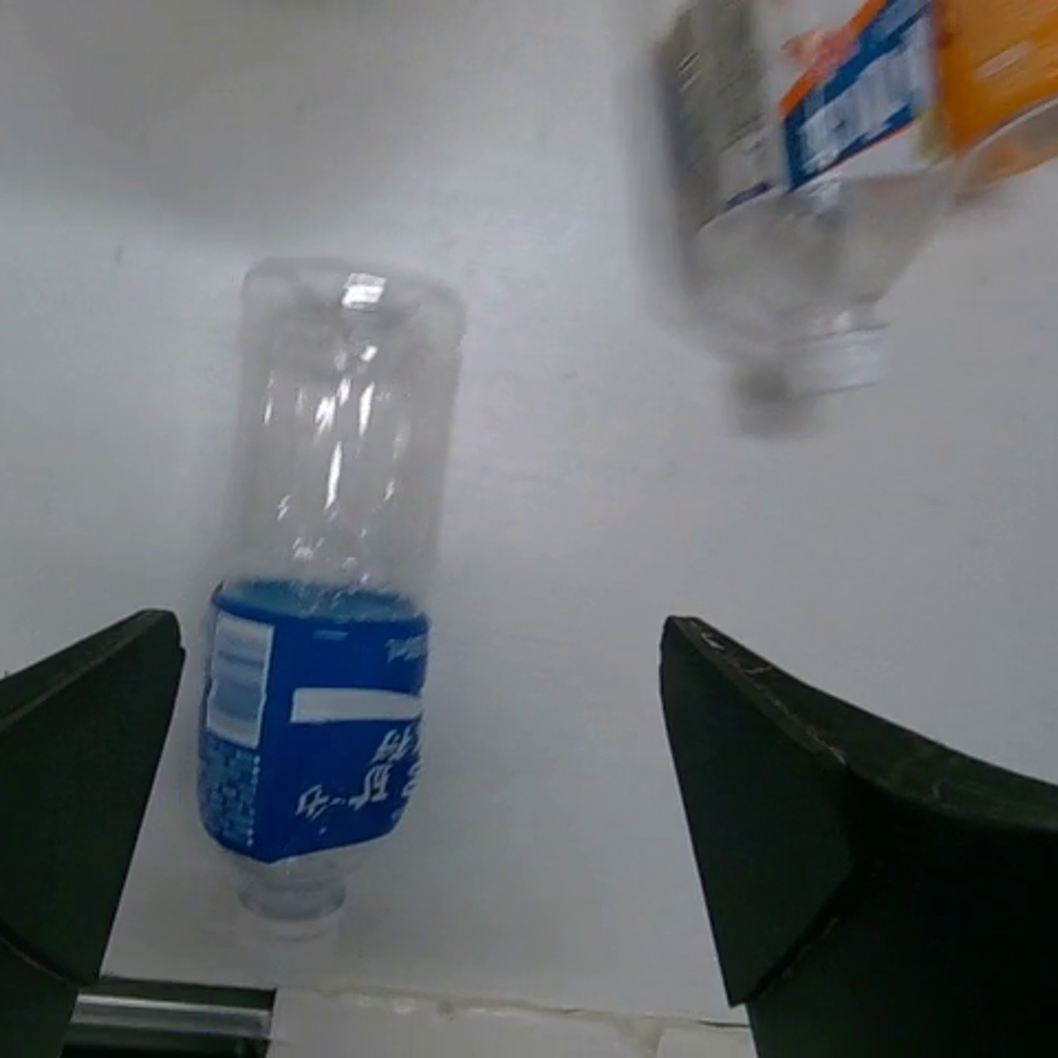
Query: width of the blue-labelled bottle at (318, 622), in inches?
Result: Approximately 2.3 in
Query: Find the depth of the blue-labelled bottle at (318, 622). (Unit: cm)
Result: Approximately 23.0 cm
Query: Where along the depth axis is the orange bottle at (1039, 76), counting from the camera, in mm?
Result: Approximately 244 mm
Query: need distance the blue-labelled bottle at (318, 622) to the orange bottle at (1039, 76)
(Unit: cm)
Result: Approximately 25.5 cm
